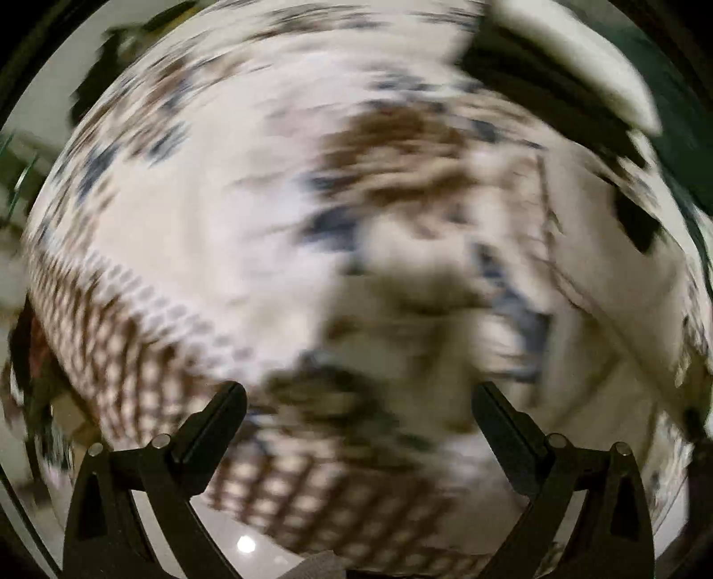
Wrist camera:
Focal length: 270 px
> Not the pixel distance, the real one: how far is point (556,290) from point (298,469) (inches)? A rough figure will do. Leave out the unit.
12
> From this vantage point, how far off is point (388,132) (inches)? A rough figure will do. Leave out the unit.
10
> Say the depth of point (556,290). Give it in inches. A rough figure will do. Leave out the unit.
9
